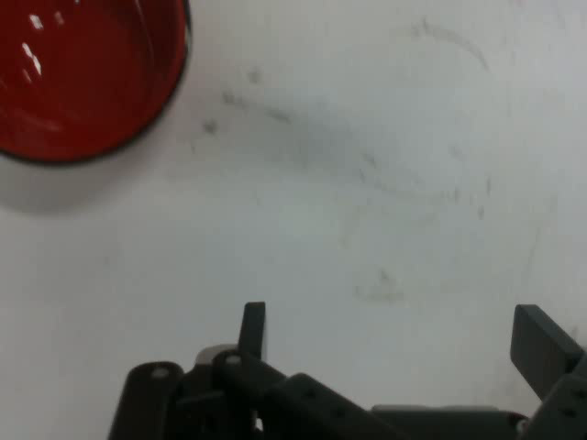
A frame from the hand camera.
<question>camera to pixel (321, 47) distance pls
Use millimeters.</question>
<answer>351mm</answer>
<question>Distance of pixel (146, 222) from the lens (millimeters)?</question>
<answer>349mm</answer>
<question>Find the depth of pixel (388, 196). Use millimeters.</question>
<answer>348mm</answer>
<question>Compute the depth of pixel (232, 96) in camera coordinates. Use millimeters.</question>
<answer>350mm</answer>
